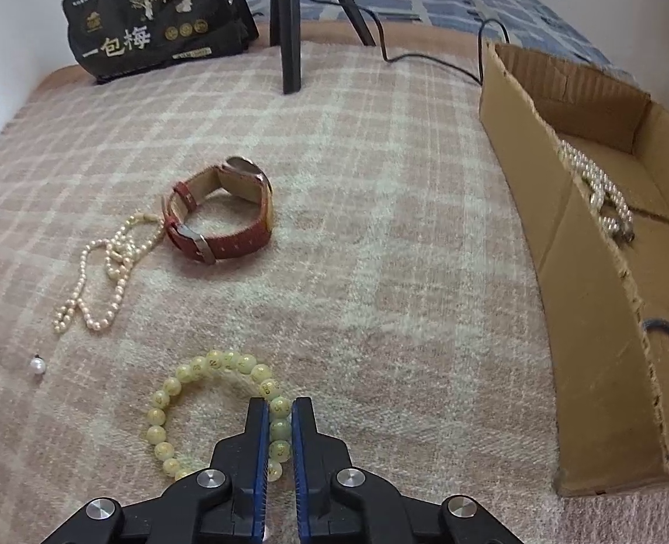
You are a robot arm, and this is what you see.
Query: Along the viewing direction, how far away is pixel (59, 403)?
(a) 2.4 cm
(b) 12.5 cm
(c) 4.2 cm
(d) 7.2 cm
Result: b
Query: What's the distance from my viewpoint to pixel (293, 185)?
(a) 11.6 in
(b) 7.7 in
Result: b
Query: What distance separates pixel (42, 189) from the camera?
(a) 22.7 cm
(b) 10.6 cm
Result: a
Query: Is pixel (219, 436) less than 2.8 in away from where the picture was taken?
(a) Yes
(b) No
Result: b
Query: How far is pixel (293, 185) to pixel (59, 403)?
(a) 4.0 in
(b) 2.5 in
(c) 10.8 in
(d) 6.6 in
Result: d
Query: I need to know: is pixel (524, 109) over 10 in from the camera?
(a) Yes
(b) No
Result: b
